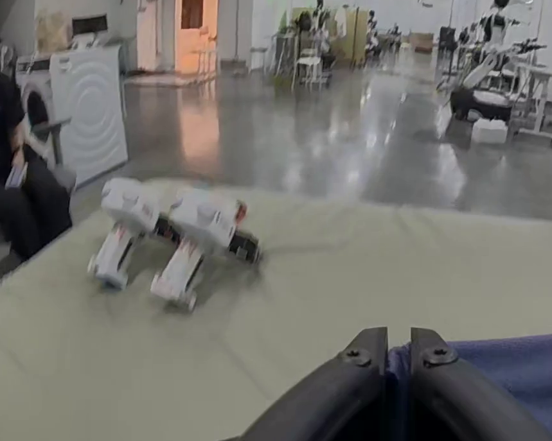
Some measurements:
Q1. What's the depth to the point at (395,97)?
Options: 9.4m | 4.5m | 2.2m
A1. 4.5m

Q2. From where this photo was taken, how far away is the point at (515,102)?
Options: 3.3m | 5.8m
A2. 3.3m

Q3. How far away does the point at (278,350) sit from the point where this was shot?
Options: 1.0m | 0.6m
A3. 0.6m

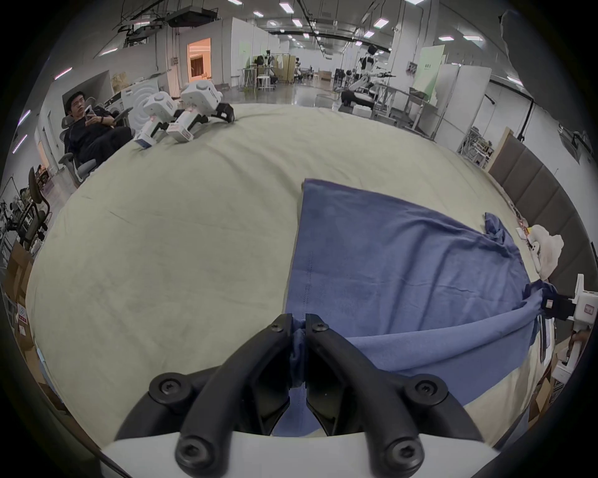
Q4. What's the depth to the point at (381,148)?
Options: 0.3m | 0.4m
A4. 0.4m

Q5. From where this photo was taken, how far away is the point at (187,232)?
Options: 0.2m | 0.3m
A5. 0.2m

Q6. How far away does the point at (168,126) sit from the point where this was shot?
Options: 0.4m | 0.9m
A6. 0.4m

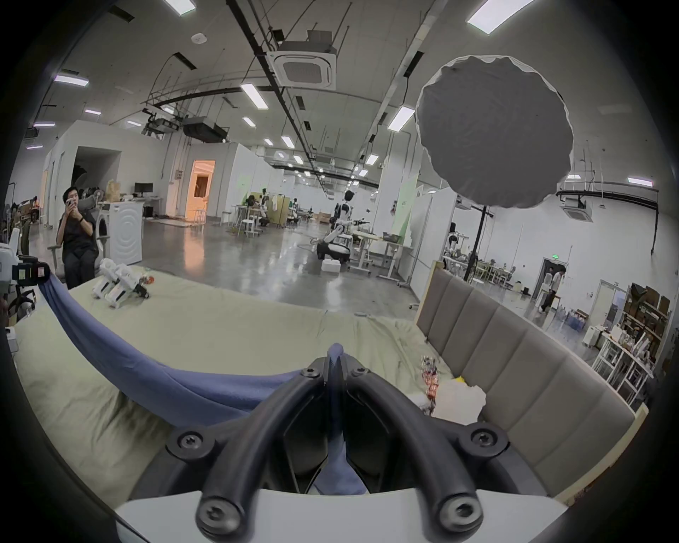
Q7. What's the depth to the point at (319,291)?
Options: 2.6m | 4.2m | 1.6m | 6.8m
A7. 2.6m

Q8. From where this photo was taken, how far away is the point at (376,253)?
Options: 10.7m | 5.4m
A8. 5.4m

Q9. How far away does the point at (227,372) sit from the point where this was shot?
Options: 0.9m | 0.5m | 1.6m
A9. 0.5m

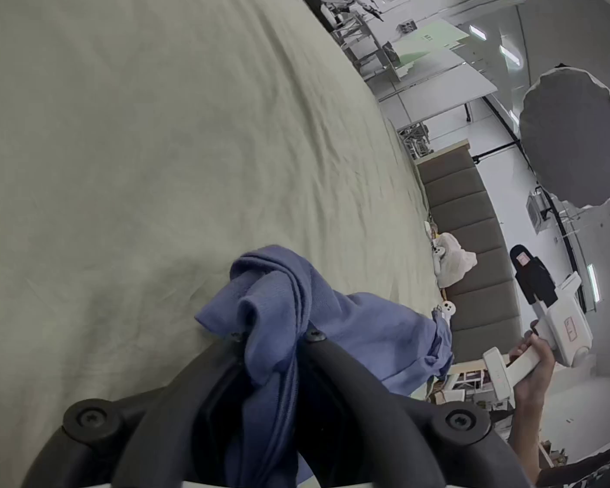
Q10. What's the depth to the point at (281,228) in metres? A rough figure will do.
A10. 0.2m.

Q11. From where this photo was taken, how far away is the point at (227,22) in metres? A rough figure will do.
A11. 0.2m.

Q12. How far away does the point at (455,335) sit from the point where this was shot?
Options: 4.8m | 2.8m | 1.6m | 0.9m
A12. 0.9m

